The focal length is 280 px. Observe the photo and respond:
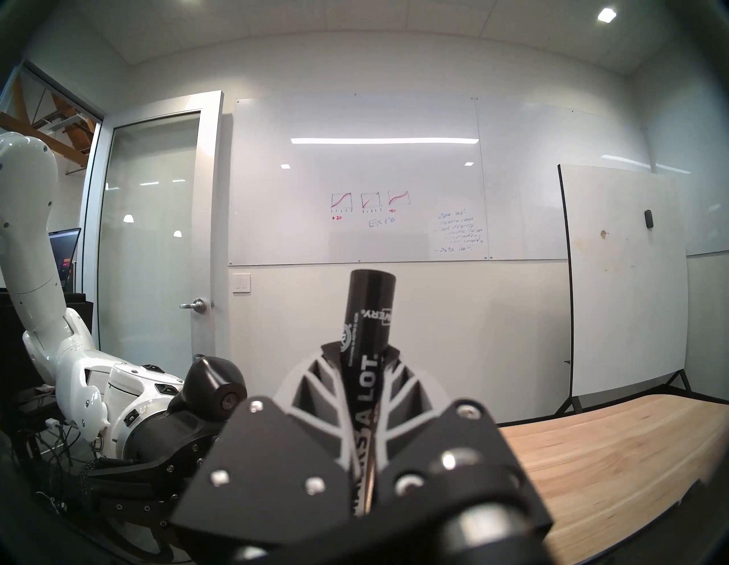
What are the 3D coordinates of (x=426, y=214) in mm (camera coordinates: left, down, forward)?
(-443, -411, 1845)

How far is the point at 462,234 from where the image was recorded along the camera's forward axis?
183.8 cm

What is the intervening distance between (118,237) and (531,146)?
3.15 metres

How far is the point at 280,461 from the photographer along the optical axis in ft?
0.19

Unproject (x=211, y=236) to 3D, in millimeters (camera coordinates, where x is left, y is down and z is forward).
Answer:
(974, -253, 1736)

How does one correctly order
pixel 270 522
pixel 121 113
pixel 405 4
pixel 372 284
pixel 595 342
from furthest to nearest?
pixel 121 113 → pixel 405 4 → pixel 595 342 → pixel 372 284 → pixel 270 522

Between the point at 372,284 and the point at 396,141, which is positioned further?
the point at 396,141

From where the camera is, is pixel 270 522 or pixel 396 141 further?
pixel 396 141

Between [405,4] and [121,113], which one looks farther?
[121,113]

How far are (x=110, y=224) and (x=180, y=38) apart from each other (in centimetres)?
161.2

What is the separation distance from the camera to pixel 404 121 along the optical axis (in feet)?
6.16

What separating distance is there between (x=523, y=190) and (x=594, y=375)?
1.33m

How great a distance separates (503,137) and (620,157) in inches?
44.70

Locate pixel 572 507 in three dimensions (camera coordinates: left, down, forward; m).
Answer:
(-0.286, 0.315, 0.279)

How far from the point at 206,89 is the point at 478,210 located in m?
2.24

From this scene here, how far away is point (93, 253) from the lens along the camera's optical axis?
5.731 feet

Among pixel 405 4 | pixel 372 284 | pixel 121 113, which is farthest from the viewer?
pixel 121 113

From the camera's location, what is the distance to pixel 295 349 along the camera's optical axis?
179.4 cm

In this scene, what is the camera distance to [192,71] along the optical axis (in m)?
1.91

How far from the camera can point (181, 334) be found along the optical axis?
1784mm

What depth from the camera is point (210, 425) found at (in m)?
0.16

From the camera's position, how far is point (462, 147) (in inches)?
73.56

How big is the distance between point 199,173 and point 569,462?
2235 millimetres
